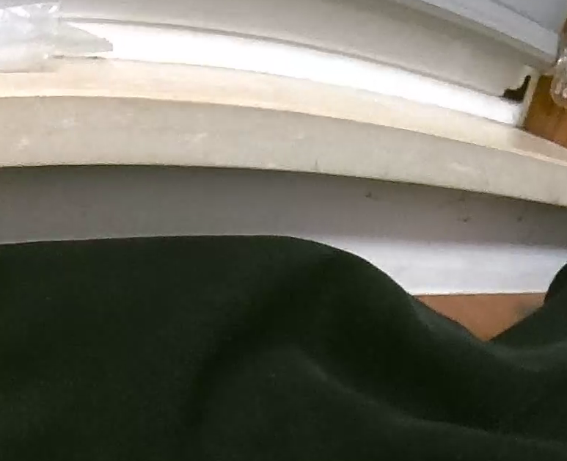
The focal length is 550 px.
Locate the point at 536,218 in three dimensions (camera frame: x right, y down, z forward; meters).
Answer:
(0.175, -0.013, 0.361)

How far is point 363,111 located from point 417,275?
0.123 m

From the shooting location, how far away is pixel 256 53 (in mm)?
328

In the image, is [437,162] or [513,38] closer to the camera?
[437,162]

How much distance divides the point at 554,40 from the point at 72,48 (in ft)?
1.107

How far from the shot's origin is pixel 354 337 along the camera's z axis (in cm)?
18.0

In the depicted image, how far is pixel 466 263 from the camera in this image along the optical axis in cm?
35.0

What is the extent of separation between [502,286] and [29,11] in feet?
1.139

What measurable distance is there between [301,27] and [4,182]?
199 millimetres

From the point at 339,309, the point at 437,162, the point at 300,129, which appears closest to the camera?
the point at 339,309

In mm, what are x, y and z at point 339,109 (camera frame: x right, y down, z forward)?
(24, -54, 244)

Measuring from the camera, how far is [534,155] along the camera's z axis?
28.5cm

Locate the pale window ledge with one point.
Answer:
(221, 142)

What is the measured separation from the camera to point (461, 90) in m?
0.405

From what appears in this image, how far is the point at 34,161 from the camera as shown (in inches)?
6.95

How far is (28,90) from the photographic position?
0.177 m

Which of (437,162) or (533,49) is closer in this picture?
(437,162)

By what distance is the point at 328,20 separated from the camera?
1.091 feet
